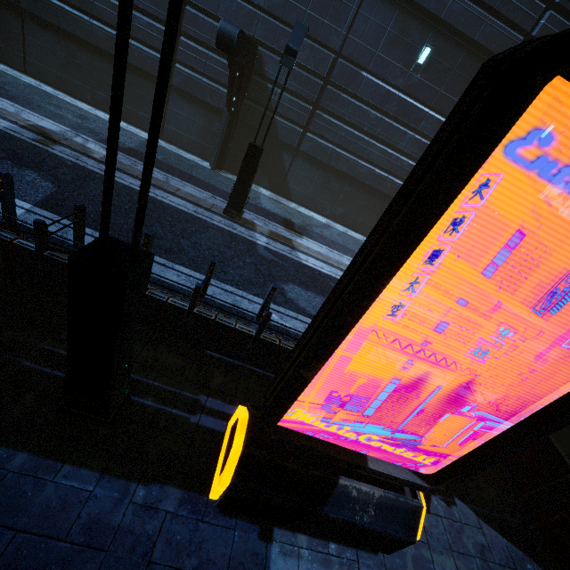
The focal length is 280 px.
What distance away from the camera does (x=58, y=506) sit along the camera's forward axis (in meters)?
2.92

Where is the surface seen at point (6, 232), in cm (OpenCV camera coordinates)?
(-444, -83, 455)

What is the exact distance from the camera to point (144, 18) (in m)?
10.9

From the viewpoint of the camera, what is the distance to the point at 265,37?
430 inches

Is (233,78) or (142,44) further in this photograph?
(142,44)

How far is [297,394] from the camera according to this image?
8.54ft

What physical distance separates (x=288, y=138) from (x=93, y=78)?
28.7 ft

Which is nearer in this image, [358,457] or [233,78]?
[358,457]

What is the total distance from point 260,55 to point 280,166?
166 inches

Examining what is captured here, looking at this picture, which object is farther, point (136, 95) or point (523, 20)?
point (136, 95)

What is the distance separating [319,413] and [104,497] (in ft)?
10.8

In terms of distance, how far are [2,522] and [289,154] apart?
13.8 meters

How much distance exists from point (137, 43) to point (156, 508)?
1532 cm

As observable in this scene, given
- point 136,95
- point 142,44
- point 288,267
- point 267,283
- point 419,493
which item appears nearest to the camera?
point 419,493

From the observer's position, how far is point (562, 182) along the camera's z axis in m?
13.0

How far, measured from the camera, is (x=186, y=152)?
13.4 metres

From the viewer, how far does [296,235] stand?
11.2m

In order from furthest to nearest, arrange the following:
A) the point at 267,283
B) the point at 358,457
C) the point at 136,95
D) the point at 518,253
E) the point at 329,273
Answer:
1. the point at 518,253
2. the point at 136,95
3. the point at 329,273
4. the point at 267,283
5. the point at 358,457

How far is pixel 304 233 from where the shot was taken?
38.3ft

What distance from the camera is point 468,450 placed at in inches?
127

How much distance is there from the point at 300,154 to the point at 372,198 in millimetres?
4087

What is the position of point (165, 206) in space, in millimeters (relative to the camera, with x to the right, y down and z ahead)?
(-3625, -2385, 8625)

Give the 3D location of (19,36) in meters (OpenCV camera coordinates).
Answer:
(-10.89, -10.20, 11.68)
